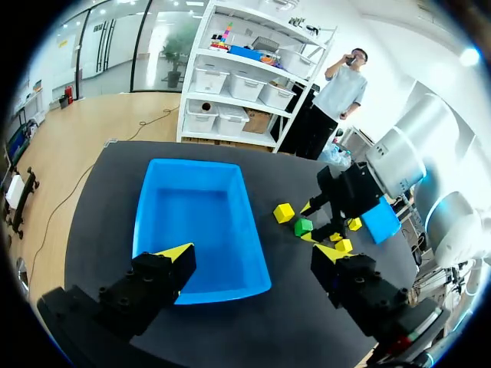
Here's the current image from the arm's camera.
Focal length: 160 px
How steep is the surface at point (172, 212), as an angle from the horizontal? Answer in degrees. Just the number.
0
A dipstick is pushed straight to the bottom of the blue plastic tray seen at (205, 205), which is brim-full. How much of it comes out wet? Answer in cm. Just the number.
6.8
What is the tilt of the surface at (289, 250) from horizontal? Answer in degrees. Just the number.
0
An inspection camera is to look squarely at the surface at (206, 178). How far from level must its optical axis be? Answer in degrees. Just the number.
4
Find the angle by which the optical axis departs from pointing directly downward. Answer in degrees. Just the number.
47
